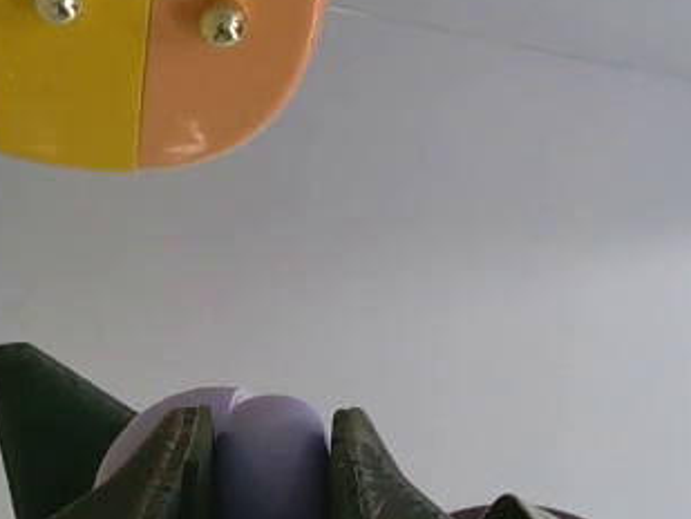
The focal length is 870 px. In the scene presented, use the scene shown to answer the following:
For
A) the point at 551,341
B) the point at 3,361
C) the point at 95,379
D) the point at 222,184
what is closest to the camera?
the point at 3,361

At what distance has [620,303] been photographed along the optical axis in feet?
2.909

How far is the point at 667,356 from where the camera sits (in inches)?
35.07

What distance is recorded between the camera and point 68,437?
0.757 ft

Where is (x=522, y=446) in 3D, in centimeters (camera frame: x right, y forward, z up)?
(16.9, 83.7, -17.9)

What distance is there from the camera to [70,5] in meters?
0.381

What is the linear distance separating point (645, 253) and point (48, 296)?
0.588m

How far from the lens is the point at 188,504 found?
4.27 inches

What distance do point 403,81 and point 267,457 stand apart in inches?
30.23

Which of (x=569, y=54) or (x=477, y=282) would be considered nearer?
(x=477, y=282)

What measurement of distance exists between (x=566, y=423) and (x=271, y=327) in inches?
12.08

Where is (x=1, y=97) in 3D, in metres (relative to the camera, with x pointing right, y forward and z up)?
(-0.172, 0.430, 0.081)

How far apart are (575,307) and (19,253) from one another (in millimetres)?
531

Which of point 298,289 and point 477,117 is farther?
point 477,117

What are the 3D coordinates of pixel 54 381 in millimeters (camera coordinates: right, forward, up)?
(-76, 226, -32)

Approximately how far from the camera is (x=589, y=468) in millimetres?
852

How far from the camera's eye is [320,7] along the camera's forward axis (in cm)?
40.5

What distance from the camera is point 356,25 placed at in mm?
864

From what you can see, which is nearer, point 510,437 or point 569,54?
point 510,437

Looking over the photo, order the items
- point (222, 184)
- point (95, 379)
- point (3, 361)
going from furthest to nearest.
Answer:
point (222, 184) → point (95, 379) → point (3, 361)

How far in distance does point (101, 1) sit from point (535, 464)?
2.030ft

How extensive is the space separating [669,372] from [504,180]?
0.259 metres

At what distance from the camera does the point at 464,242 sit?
85.3 cm
